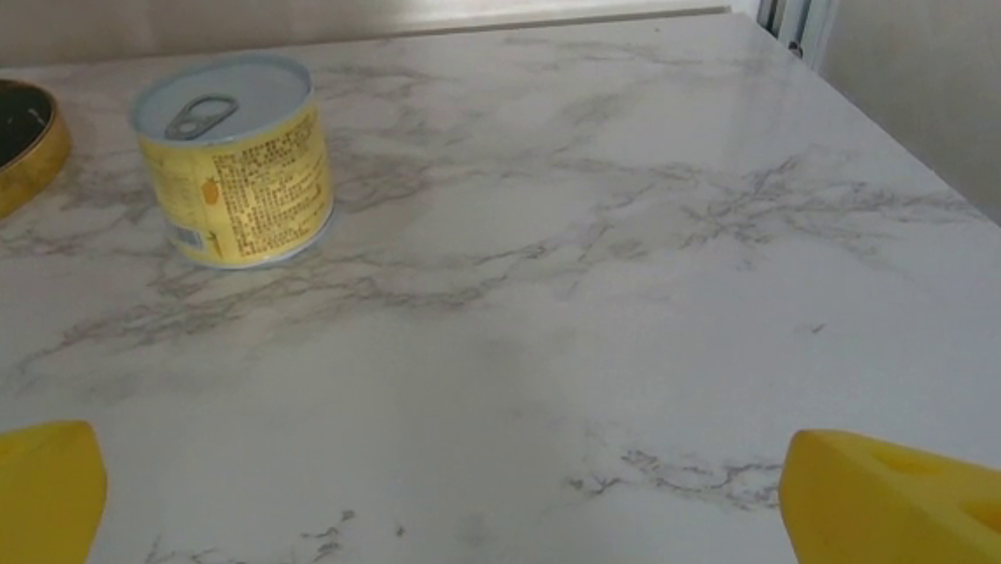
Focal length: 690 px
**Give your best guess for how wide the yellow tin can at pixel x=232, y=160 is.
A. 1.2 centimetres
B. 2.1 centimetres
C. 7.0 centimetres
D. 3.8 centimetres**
C. 7.0 centimetres

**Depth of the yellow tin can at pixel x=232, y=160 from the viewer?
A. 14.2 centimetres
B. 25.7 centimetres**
B. 25.7 centimetres

